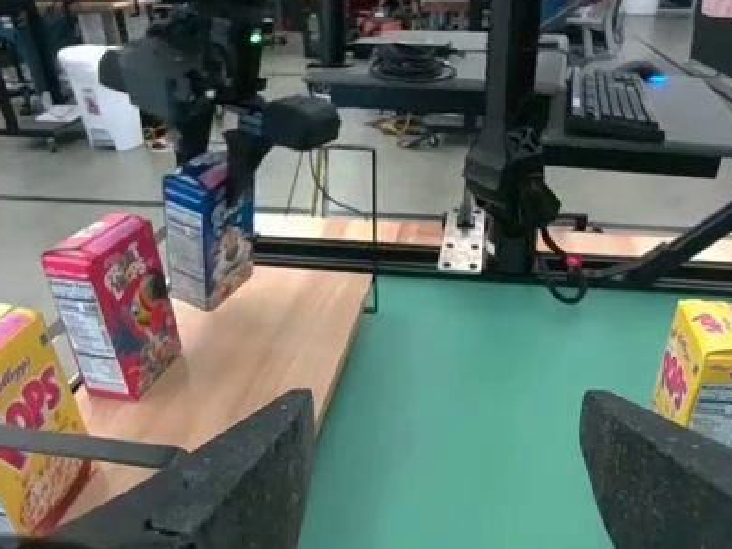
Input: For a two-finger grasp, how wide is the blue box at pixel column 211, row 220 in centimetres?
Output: About 7.3 cm
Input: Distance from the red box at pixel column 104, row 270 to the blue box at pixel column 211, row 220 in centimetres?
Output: About 9.6 cm
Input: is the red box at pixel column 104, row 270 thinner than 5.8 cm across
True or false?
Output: False
